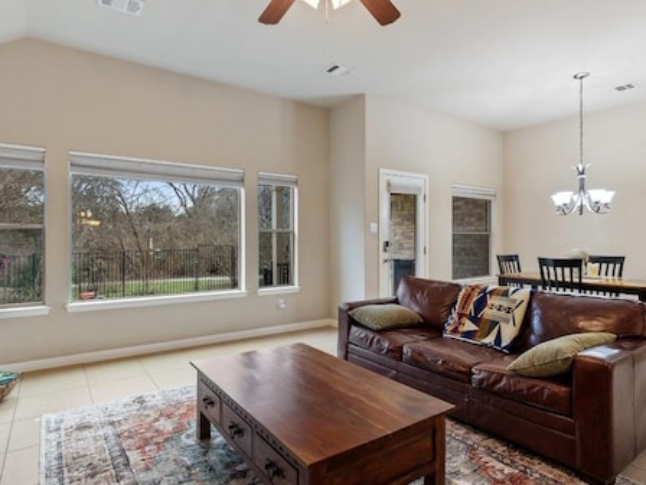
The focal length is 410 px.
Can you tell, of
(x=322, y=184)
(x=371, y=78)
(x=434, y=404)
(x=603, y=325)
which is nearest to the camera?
(x=434, y=404)

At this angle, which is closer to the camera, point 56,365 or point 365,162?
point 56,365

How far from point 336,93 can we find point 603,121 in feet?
12.3

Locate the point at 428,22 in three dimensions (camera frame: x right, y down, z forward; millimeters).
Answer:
(885, -1832, 3451)

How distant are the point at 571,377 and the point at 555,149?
5135 millimetres

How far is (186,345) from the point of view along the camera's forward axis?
4.60 metres

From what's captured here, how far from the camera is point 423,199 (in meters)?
5.79

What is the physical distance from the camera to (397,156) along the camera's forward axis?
18.0ft

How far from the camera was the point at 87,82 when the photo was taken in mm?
4078

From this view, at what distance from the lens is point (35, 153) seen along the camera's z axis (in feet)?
12.7

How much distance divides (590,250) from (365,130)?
366 cm

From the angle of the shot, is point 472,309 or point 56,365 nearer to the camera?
point 472,309

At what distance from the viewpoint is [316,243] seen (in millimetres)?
5607

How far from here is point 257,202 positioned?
202 inches

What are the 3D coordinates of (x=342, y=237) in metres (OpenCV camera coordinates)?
(0.26, -0.07, 5.51)

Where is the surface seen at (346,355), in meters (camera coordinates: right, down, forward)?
(0.21, 1.00, 3.60)

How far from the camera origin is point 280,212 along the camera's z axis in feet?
17.7

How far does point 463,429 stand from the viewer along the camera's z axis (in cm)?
260

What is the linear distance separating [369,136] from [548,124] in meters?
3.11

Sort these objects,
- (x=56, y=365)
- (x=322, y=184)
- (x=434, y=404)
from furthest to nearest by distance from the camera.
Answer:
1. (x=322, y=184)
2. (x=56, y=365)
3. (x=434, y=404)

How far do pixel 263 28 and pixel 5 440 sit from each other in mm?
3549

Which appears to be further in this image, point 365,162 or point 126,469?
point 365,162

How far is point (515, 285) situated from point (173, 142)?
428 cm
